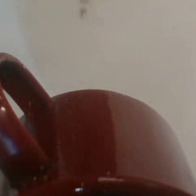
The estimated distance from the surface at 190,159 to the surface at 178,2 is 10.9 centimetres.
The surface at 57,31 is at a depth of 35.9 centimetres.
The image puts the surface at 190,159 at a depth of 34.4 centimetres.
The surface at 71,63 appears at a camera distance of 35.8 centimetres.
